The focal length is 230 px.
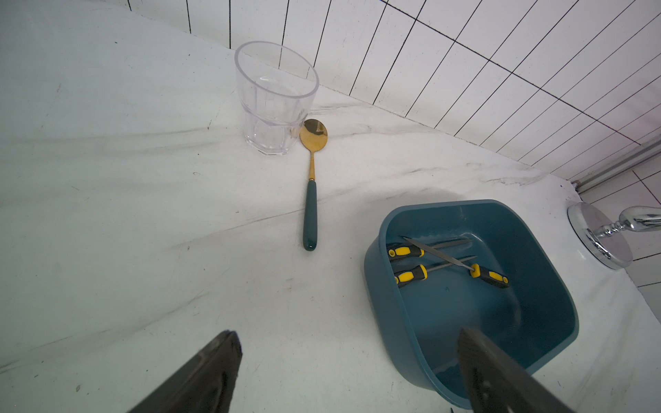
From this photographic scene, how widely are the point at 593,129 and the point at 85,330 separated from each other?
85.4 cm

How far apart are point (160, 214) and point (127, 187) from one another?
3.9 centimetres

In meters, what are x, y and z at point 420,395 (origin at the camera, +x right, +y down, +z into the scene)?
(0.075, 0.168, 0.221)

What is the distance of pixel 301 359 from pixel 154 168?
22.0 centimetres

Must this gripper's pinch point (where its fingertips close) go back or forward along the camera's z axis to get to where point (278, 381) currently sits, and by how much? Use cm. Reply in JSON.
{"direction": "forward", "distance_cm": 9.0}

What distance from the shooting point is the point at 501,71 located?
0.418 metres

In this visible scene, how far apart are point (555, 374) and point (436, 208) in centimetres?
25.9

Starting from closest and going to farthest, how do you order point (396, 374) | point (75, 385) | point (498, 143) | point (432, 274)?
point (75, 385)
point (396, 374)
point (432, 274)
point (498, 143)

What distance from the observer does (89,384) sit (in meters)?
0.149

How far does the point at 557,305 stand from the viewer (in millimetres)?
272

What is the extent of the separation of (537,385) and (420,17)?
17.22 inches

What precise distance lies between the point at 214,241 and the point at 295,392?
0.460ft

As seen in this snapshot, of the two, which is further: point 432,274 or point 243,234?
point 432,274

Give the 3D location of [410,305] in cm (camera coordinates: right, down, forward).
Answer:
(7.7, 10.3, 26.1)

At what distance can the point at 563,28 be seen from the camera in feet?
1.202

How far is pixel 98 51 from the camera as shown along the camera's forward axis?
270 millimetres

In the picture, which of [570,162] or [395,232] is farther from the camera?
[570,162]

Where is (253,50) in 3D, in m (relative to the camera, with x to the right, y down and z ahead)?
(-0.090, -0.151, 0.237)

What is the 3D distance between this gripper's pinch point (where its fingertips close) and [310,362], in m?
0.132

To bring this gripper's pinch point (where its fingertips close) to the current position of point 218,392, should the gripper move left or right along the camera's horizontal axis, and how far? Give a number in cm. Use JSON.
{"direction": "left", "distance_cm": 4.4}

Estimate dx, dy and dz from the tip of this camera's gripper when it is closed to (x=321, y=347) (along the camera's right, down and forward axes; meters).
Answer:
(-0.019, 0.068, 0.114)

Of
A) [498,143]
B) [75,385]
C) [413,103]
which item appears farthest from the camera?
[498,143]

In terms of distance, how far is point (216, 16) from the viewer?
34.5 centimetres

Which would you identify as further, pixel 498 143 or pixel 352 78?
pixel 498 143

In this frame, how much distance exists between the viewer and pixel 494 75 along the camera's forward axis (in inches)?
16.69

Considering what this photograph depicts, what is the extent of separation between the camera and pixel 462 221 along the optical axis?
32.3 cm

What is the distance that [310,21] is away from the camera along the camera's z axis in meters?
0.353
